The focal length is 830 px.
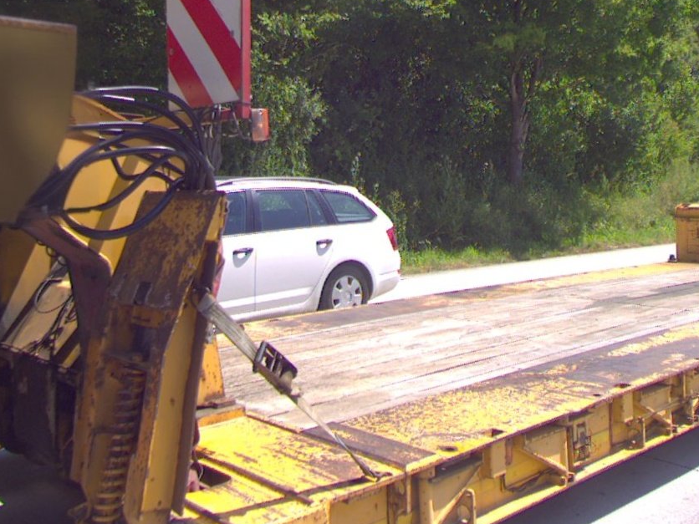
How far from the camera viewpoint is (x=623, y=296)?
21.4 feet

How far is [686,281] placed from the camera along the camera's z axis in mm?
7341

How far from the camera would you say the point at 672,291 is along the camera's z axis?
672 centimetres

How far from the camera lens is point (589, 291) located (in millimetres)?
6728

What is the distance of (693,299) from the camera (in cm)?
633

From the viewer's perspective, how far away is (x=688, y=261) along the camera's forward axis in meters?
9.29

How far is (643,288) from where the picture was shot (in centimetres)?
696

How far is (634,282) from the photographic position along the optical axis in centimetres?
739
